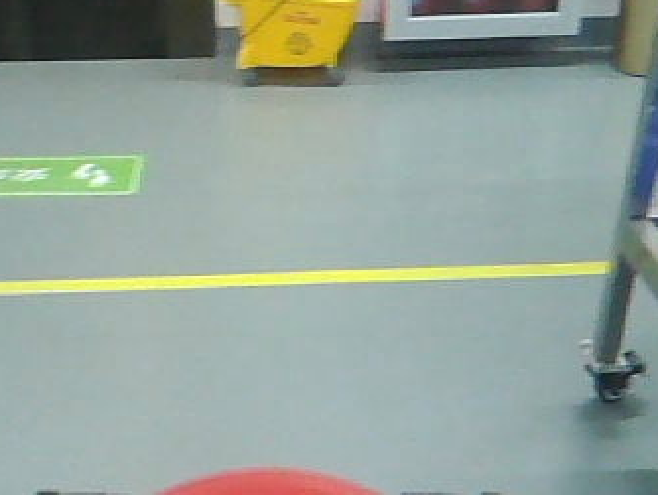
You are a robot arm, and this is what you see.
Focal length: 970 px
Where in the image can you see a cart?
(x=643, y=141)

